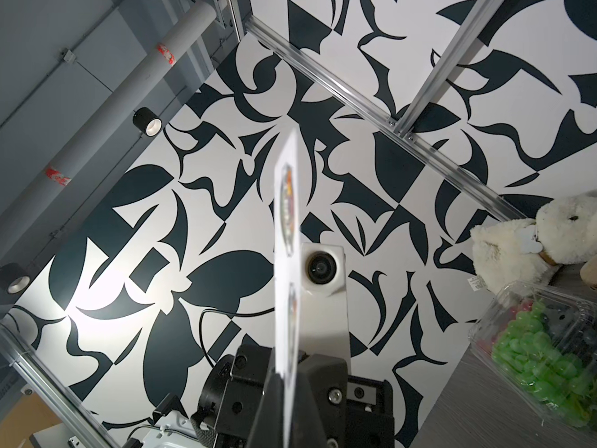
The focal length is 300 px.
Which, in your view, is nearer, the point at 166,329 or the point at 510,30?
the point at 510,30

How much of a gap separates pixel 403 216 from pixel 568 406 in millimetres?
480

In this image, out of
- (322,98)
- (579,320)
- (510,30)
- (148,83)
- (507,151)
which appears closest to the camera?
(579,320)

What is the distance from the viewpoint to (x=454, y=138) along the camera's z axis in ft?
2.363

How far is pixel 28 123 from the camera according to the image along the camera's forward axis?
7.398 ft

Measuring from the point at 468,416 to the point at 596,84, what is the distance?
54.4cm

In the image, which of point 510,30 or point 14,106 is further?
point 14,106

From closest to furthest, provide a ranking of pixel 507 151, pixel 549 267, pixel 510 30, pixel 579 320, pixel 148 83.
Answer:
1. pixel 579 320
2. pixel 510 30
3. pixel 549 267
4. pixel 507 151
5. pixel 148 83

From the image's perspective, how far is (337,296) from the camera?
194 millimetres

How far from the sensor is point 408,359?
748mm

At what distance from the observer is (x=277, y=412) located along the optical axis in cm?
7.8

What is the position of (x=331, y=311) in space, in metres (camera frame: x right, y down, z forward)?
(0.020, 0.051, 0.190)

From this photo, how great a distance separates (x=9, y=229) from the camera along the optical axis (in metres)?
1.861

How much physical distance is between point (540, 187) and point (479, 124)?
0.191m

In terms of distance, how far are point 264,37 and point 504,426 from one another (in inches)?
38.05

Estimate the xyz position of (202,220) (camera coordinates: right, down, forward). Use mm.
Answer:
(-253, -9, 782)

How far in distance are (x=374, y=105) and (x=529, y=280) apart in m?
0.511

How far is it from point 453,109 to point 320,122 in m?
0.328

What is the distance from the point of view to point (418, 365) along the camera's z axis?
74.6cm

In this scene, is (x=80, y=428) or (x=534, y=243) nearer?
(x=534, y=243)

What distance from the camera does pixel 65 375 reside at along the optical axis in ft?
2.379

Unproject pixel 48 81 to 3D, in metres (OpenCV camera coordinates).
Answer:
(-1.928, -1.025, 2.231)

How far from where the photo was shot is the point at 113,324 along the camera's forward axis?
744 millimetres
